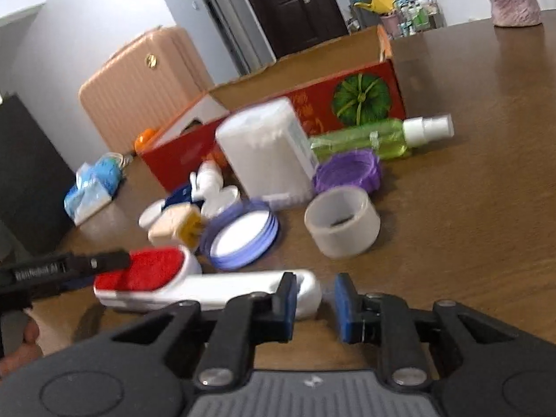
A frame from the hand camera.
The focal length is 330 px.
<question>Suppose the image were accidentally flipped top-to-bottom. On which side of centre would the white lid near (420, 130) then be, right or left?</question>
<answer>right</answer>
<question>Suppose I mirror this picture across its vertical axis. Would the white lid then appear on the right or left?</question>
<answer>left</answer>
